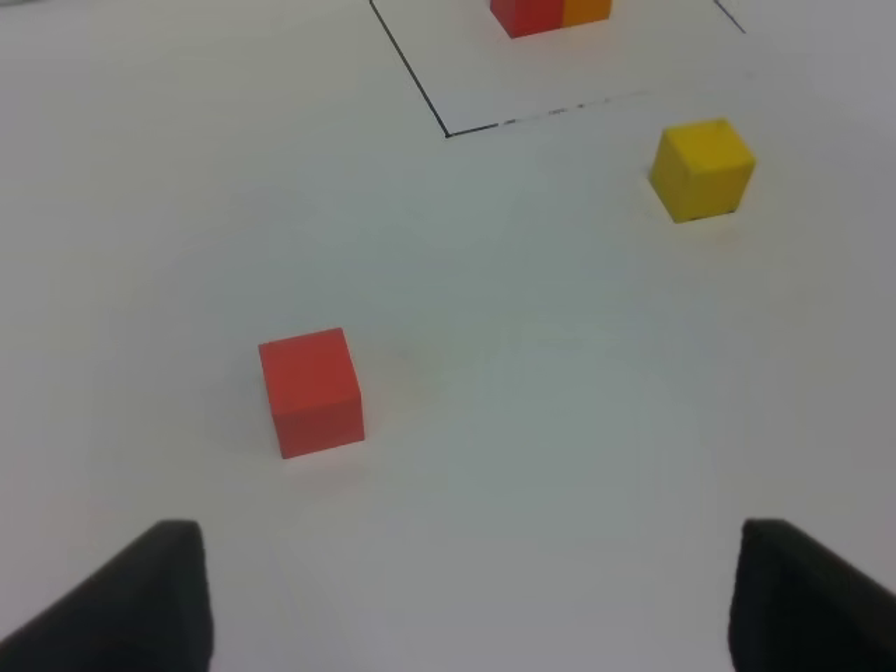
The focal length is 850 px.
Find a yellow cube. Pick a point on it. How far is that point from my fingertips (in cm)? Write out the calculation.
Where the fingertips would meet: pixel (479, 548), depth ≈ 12.4 cm
Yellow cube: pixel (704, 164), depth ≈ 47.4 cm
Ahead = object depth - fingertip depth = 47.4 - 12.4 = 35.0 cm
Right of the fingertips ≈ 13.5 cm
Down from the fingertips ≈ -12.8 cm
Total distance = √(ahead² + right² + down²) = √(35.0² + 13.5² + (-12.8)²) = 39.6 cm
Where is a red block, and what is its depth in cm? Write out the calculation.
Location: (310, 371)
Opposite edges: (300, 337), (327, 448)
Span in the image = √((327 - 300)² + (448 - 337)²) = 114 px
Actual span ≈ 5.4 cm
Distance from the camera = focal length × actual span / span in the image = 850 × 5.4 / 114 = 40.3 cm
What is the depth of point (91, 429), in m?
0.41
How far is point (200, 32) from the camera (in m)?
0.60
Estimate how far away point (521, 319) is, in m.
0.46
